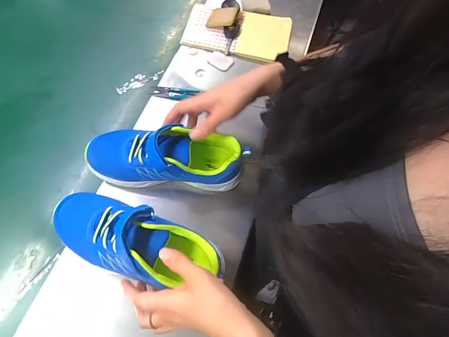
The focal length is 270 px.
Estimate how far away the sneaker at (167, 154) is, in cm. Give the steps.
Edges: (86, 146), (249, 153)
Real span across the view ~ 24.2 cm
Span in the image = sqrt((249 - 86)**2 + (153 - 146)**2) = 163 px
Distance from the camera = focal length * real span / span in the image = 270 * 24.2 / 163 = 40.1 cm
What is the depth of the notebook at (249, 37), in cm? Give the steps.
Edges: (185, 25), (289, 42)
Real span across the view ~ 22.2 cm
Span in the image = sqrt((289 - 185)**2 + (42 - 25)**2) = 105 px
Distance from the camera = focal length * real span / span in the image = 270 * 22.2 / 105 = 57.1 cm
